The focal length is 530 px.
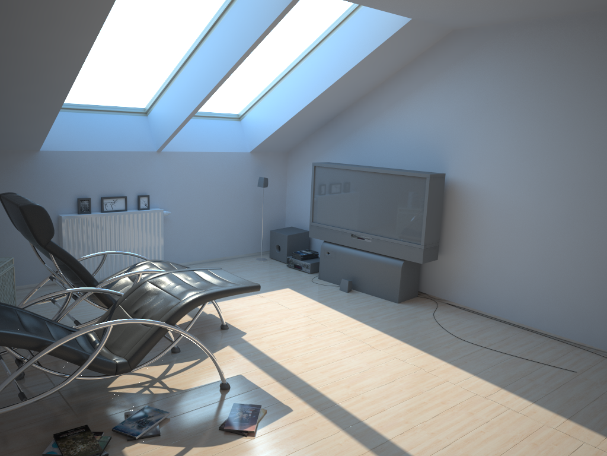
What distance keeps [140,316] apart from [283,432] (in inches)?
49.5

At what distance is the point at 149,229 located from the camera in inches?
254

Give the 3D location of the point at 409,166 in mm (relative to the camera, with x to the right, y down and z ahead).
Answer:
(1231, -714, 6118)

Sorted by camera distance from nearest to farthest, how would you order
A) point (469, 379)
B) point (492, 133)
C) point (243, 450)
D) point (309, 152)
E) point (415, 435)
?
1. point (243, 450)
2. point (415, 435)
3. point (469, 379)
4. point (492, 133)
5. point (309, 152)

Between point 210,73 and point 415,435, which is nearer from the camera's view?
point 415,435

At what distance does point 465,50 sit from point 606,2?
4.73 feet

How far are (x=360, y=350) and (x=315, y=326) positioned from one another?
0.64 m

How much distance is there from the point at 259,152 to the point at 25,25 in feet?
13.1

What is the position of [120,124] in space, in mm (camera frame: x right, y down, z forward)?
(-2201, -1238, 6327)

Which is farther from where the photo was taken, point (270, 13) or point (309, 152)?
point (309, 152)

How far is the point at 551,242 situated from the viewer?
493cm

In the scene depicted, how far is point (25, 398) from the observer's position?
2912mm

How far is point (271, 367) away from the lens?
412 centimetres

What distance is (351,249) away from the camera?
6270 mm

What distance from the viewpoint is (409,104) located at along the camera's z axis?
19.8 feet

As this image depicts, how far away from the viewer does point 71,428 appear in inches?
126

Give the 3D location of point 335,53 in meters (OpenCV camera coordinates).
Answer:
(0.36, -1.96, 5.91)

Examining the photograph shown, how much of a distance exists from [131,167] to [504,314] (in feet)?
14.8

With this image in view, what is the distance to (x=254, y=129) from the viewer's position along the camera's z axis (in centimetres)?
724

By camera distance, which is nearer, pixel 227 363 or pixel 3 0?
pixel 3 0

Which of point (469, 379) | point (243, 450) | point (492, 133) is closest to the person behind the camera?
point (243, 450)

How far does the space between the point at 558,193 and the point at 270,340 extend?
295cm

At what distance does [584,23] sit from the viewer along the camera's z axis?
4.55 m
